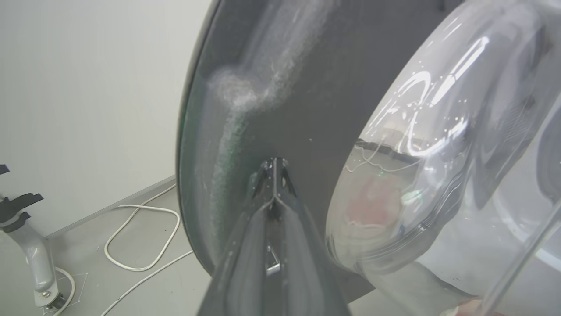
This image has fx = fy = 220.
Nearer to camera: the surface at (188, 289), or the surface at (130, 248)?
surface at (188, 289)
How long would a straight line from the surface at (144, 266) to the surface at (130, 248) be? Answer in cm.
9.7
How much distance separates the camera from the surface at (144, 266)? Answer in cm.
63.2
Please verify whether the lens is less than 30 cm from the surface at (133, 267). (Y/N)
N
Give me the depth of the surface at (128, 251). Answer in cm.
67.2
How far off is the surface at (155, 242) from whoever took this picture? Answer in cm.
69.9
